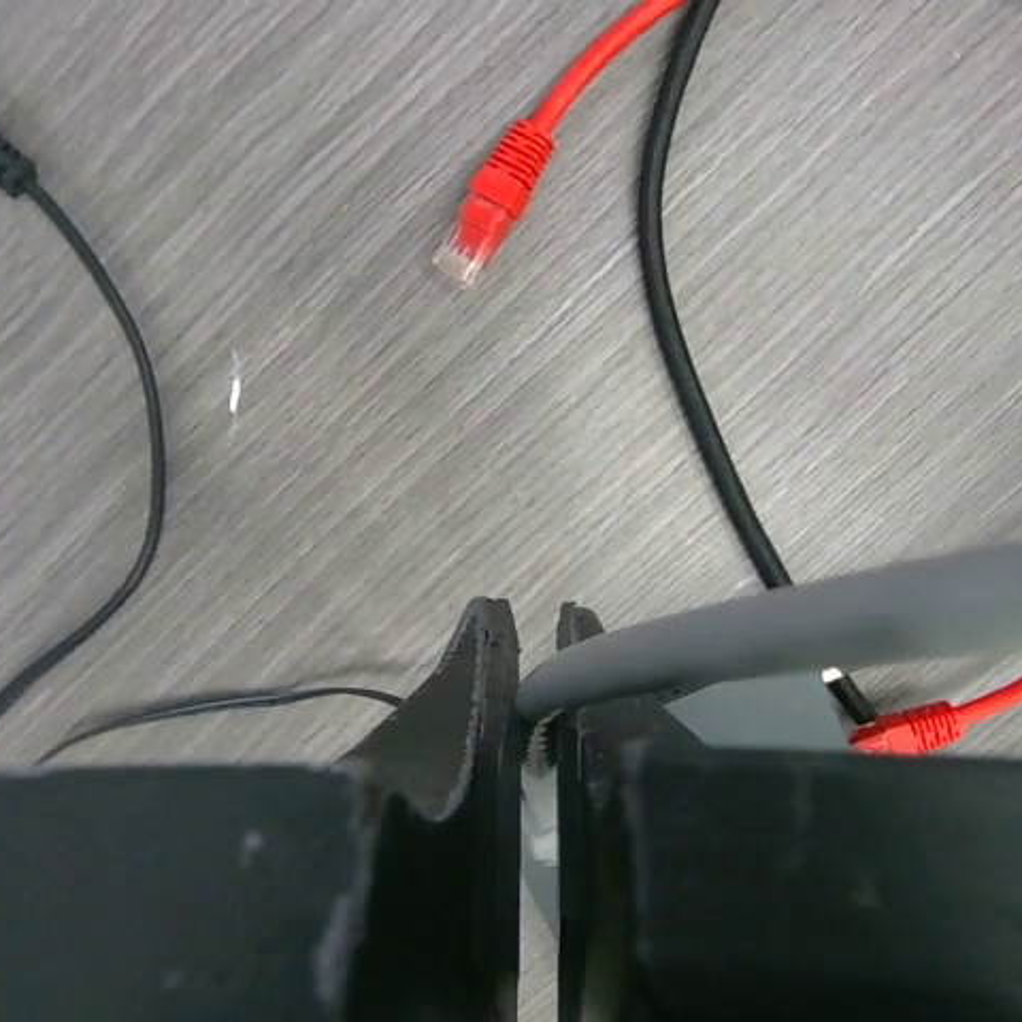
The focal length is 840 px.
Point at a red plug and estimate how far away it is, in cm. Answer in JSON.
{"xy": [501, 186], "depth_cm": 20.9}
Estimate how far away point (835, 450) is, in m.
0.239
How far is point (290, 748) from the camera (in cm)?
25.0
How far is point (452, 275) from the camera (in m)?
0.217
